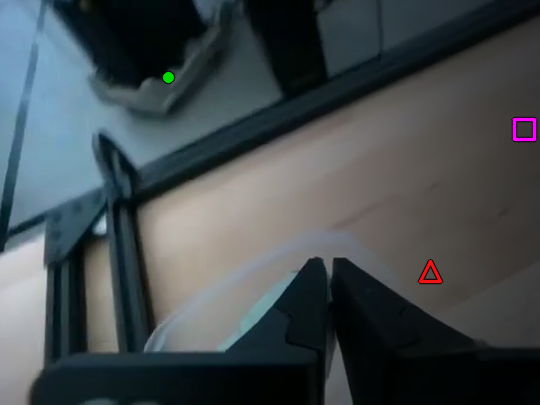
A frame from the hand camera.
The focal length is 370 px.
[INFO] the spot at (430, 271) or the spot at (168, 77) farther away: spot at (168, 77)
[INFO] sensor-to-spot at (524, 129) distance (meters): 0.29
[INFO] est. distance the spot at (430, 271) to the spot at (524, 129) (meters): 0.16
